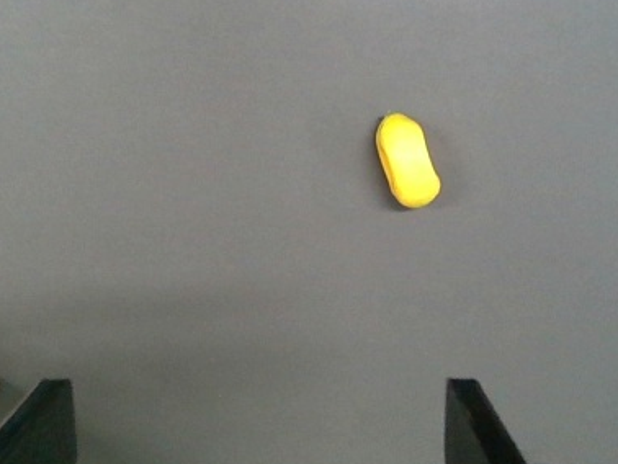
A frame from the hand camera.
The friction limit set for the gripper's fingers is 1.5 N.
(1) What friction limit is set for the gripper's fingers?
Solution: The friction limit set for the gripper's fingers is 1.5 N.
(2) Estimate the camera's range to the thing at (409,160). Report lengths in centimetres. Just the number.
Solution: 53.5
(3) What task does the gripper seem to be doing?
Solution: Reaching to pick something up
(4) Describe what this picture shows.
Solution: A small, elongated yellow object lies on a plain grey surface, with two dark gripper fingertips at the bottom edge of the view.
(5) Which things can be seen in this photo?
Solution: A yellow object, a grey surface and two dark gripper fingers are in view.
